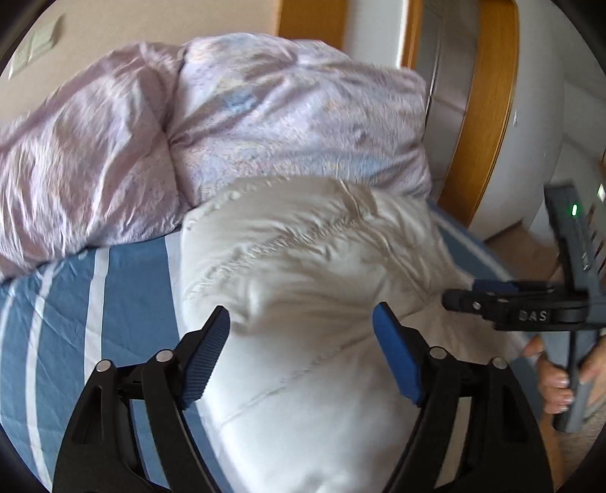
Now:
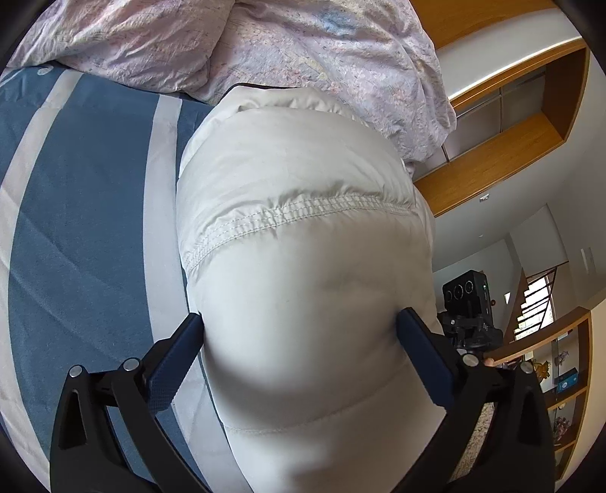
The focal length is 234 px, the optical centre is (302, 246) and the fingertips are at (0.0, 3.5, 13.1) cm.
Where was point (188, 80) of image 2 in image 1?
[177, 216]
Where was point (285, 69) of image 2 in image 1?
[231, 165]
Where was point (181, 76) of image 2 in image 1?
[170, 217]
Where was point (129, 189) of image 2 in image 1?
[164, 306]
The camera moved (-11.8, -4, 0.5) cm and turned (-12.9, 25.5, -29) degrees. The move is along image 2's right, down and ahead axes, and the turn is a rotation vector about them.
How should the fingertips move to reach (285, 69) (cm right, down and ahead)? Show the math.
Match in image 1: (231, 165)
Lens distortion: large, but it mostly cancels out here
Corrected for the turn = (231, 165) rotated by (12.9, -25.5, 29) degrees = (165, 2)
Shift in x = 165 - 285 = -120 px
Pixels from centre = 165 - 302 = -137 px
Depth = (focal length × move right - pixels from centre × move ahead) / shift = (234 × (-11.8) - (-137) × 0.5) / (-120) = (-2761.2 - (-68.5)) / (-120) = -2692.7 / (-120) = 22.4 cm
Right of the camera ≈ -2.0 cm
Down from the camera ≈ -21.5 cm
From the fingertips = (right, down, depth) - fingertips = (-2.0, -21.5, 22.4) - (0.0, 3.5, 13.1) = (-2.0, -25.0, 9.3) cm
Between the fingers? no
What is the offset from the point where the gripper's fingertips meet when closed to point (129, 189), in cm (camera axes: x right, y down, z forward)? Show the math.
Match in image 1: (164, 306)
Lens distortion: too large to triangulate
Depth ≈ 13.4 cm
Right of the camera ≈ -12.7 cm
Down from the camera ≈ -4.2 cm
From the fingertips = (right, down, depth) - fingertips = (-12.7, -4.2, 13.4) - (0.0, 3.5, 13.1) = (-12.7, -7.7, 0.3) cm
Between the fingers? no
